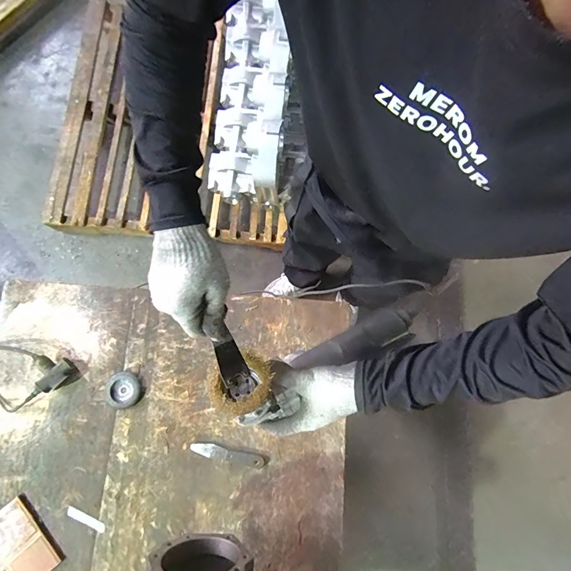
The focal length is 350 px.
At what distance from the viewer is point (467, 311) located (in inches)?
56.39

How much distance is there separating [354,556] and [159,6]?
1.527m

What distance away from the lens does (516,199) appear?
0.269 m

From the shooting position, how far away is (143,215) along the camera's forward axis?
4.514 feet

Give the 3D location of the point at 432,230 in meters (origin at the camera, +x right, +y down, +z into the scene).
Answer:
(0.157, -0.058, 0.370)

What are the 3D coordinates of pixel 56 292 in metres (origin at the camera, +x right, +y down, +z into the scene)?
(-0.620, 0.018, 0.943)

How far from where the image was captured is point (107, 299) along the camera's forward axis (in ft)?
3.073

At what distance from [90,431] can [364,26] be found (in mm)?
989

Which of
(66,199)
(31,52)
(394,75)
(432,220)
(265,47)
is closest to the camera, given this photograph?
(394,75)

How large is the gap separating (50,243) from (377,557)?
1781 mm

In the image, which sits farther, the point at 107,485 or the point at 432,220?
the point at 107,485

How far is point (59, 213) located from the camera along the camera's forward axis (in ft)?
4.593

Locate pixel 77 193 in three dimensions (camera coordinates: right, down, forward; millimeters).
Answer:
(-860, -378, 1437)

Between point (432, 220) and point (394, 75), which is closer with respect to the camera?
point (394, 75)

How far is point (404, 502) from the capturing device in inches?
50.20

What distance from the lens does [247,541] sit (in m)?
0.807

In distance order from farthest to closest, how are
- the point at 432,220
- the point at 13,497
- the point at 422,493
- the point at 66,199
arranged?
the point at 66,199
the point at 422,493
the point at 13,497
the point at 432,220

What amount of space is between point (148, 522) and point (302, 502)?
368 mm

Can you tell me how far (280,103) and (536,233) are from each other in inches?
40.33

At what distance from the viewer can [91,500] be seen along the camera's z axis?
0.826 meters

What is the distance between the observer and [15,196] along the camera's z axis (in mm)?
1576

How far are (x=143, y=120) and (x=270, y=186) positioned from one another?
88.5 centimetres

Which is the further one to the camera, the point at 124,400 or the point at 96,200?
the point at 96,200
